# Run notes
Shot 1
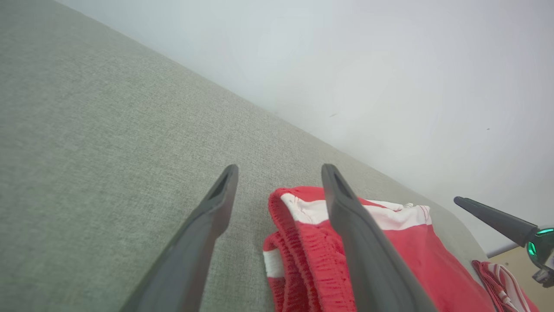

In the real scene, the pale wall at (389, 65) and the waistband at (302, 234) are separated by 45.1 centimetres, point to point.
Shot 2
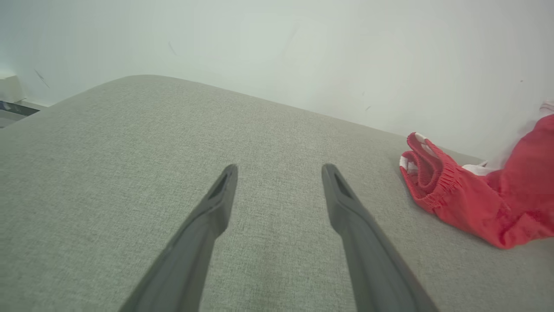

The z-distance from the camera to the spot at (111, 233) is 16.6 centimetres.
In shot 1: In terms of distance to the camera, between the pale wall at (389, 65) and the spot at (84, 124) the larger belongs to the pale wall at (389, 65).
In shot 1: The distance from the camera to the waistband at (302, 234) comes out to 12.4 centimetres.
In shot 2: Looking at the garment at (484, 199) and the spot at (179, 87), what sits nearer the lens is the garment at (484, 199).
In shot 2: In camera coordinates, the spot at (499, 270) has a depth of 21.8 centimetres.
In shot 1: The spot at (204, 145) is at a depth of 18.9 centimetres.
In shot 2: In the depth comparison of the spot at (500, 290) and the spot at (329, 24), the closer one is the spot at (500, 290).
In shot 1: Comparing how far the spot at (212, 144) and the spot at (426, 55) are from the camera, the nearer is the spot at (212, 144).
